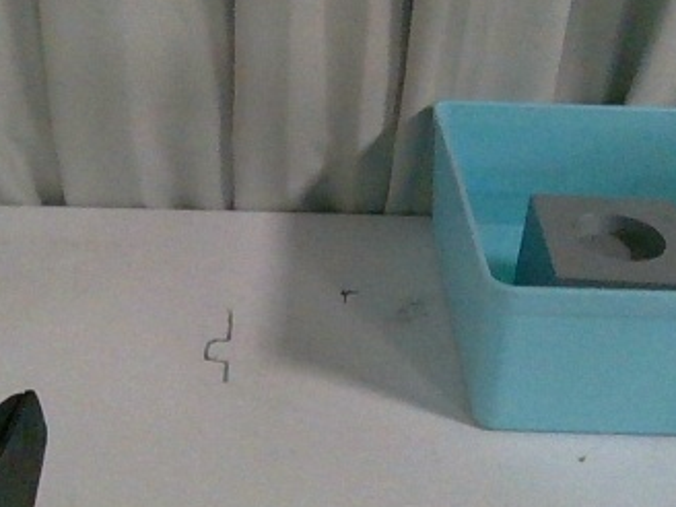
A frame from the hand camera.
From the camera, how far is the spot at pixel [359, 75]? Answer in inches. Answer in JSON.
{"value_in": 23.1}
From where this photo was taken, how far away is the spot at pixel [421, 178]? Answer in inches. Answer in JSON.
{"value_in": 25.2}
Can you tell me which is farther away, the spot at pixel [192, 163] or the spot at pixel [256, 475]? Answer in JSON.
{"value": "spot at pixel [192, 163]"}
